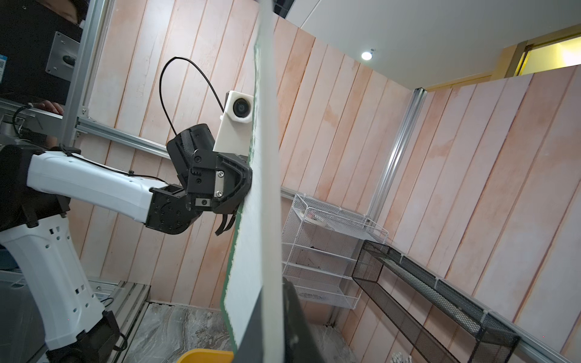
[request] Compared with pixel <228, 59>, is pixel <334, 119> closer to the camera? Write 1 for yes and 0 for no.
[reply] 0
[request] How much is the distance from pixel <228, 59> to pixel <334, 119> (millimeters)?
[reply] 395 millimeters
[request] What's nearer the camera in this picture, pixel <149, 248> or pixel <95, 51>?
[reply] pixel <95, 51>
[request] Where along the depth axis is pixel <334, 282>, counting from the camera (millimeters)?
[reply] 763 millimeters
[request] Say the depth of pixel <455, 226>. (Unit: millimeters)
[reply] 561 millimeters
